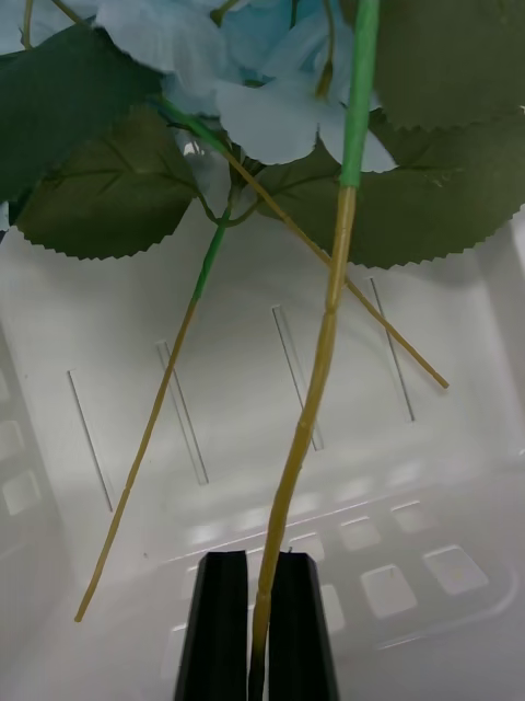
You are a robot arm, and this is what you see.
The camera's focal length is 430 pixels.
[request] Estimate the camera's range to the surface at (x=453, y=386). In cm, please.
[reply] About 21.7cm.
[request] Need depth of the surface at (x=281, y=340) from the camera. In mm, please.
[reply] About 217mm.
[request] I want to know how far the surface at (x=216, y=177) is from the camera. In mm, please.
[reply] About 216mm.
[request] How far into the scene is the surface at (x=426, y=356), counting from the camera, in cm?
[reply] About 21.7cm.
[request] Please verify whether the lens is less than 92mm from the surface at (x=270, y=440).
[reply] No.
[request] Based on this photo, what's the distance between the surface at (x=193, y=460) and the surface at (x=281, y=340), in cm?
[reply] About 7.6cm.
